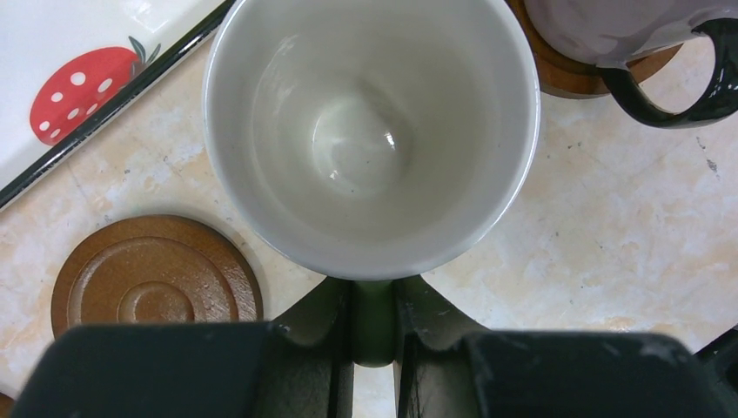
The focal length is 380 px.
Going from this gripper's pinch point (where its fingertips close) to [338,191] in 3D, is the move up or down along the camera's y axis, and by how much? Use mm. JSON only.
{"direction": "up", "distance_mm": 25}

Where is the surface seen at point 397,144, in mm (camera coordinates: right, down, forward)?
(7, -22, 127)

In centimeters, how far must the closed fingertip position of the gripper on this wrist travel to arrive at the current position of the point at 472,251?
8.0

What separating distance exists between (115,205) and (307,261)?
16.9 centimetres

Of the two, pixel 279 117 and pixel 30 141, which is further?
pixel 30 141

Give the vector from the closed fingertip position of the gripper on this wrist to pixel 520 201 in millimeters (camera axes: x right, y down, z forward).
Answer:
(80, -23, 57)

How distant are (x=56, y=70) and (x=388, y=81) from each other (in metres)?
0.189

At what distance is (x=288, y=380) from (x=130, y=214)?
8.11 inches

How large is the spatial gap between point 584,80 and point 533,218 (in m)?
0.075

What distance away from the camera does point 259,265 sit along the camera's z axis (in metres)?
0.207

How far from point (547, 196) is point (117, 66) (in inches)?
9.43

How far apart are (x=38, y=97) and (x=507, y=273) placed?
26.8cm

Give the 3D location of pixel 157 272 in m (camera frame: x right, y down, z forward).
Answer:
(-0.115, 0.033, 0.197)

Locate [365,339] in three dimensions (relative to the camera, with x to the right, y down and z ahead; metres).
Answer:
(-0.003, 0.035, 0.102)

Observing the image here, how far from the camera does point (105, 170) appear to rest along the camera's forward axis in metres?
0.202

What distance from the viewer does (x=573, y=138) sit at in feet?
0.669

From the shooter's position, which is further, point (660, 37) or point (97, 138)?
point (97, 138)

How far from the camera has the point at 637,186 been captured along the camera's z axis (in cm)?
20.7

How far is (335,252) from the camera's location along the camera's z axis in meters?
0.095

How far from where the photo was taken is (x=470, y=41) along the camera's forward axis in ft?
0.313

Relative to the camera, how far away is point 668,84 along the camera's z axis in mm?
202

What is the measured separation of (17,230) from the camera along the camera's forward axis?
0.668 feet

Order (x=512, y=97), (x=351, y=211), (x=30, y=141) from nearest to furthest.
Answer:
1. (x=512, y=97)
2. (x=351, y=211)
3. (x=30, y=141)

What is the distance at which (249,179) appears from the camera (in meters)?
0.094

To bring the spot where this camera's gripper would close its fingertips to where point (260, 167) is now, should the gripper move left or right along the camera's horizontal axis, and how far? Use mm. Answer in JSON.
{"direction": "left", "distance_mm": 30}

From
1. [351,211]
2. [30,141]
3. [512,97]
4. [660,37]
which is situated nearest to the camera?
[512,97]
